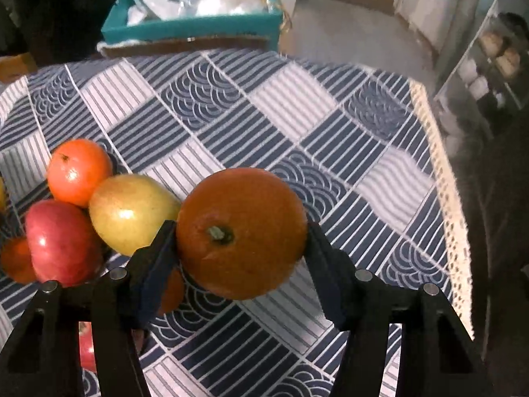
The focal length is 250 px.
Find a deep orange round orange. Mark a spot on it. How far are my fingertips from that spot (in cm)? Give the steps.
Where the fingertips would meet: at (242, 232), depth ≈ 12.9 cm
Deep orange round orange: at (241, 232), depth ≈ 9.4 cm
Ahead = object depth − fingertip depth = 9.4 − 12.9 = -3.5 cm
Right of the fingertips ≈ -0.1 cm
Down from the fingertips ≈ -1.0 cm
Straight-line distance = √(ahead² + right² + down²) = √((-3.5)² + (-0.1)² + (-1.0)²) = 3.6 cm
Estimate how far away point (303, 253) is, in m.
0.107
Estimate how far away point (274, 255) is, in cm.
9.6
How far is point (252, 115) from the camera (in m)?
0.258
